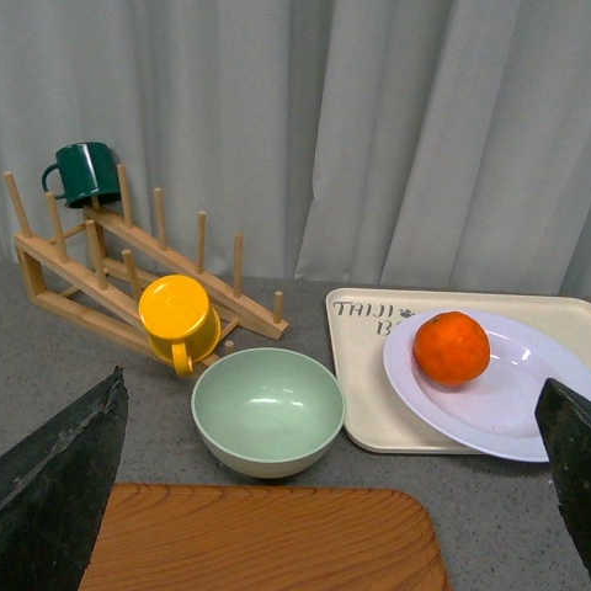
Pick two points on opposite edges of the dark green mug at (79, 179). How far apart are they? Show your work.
Physical size ≈ 8.1 cm
Edge pixels: (74, 143), (84, 206)
Size in pixels = √((84 - 74)² + (206 - 143)²) = 64 px
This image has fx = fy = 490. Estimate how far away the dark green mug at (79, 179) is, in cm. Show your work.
Depth = focal length · physical size / size in pixels = 490 · 8.1 / 64 = 62.0 cm
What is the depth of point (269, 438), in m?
0.463
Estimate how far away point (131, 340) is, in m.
0.567
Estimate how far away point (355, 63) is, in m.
0.556
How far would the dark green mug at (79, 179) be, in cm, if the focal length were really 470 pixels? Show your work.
Depth = focal length · physical size / size in pixels = 470 · 8.1 / 64 = 59.5 cm
